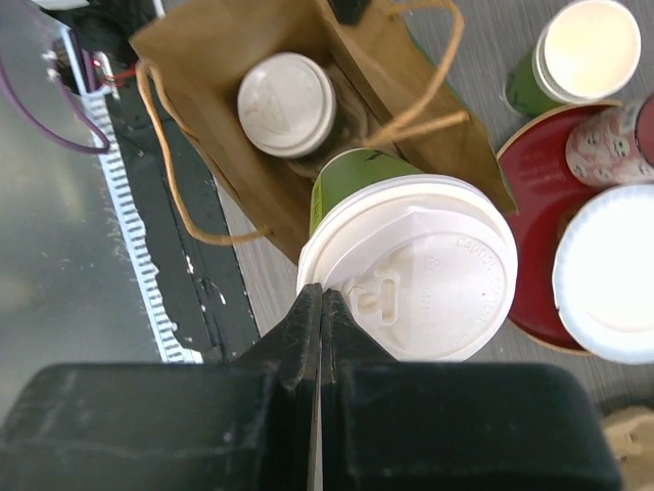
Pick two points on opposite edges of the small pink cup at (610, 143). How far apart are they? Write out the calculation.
Physical size ≈ 8.3 cm
Edge pixels: (610, 108), (610, 185)
Size in pixels = 185 - 108 = 77 px
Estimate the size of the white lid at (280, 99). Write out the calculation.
Physical size ≈ 8.5 cm
Edge pixels: (251, 70), (322, 141)
Size in pixels = √((322 - 251)² + (141 - 70)²) = 100 px
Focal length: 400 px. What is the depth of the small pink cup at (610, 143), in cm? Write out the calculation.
Distance = focal length · physical size / size in pixels = 400 · 8.3 / 77 = 43.1 cm
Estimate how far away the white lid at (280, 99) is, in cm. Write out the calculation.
Distance = focal length · physical size / size in pixels = 400 · 8.5 / 100 = 34.0 cm
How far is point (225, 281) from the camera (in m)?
0.502
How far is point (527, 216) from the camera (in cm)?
49.4
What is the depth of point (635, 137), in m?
0.372
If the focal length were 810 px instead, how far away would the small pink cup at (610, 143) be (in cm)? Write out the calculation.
Distance = focal length · physical size / size in pixels = 810 · 8.3 / 77 = 87.3 cm
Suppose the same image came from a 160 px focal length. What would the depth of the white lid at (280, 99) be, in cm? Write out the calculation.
Distance = focal length · physical size / size in pixels = 160 · 8.5 / 100 = 13.6 cm
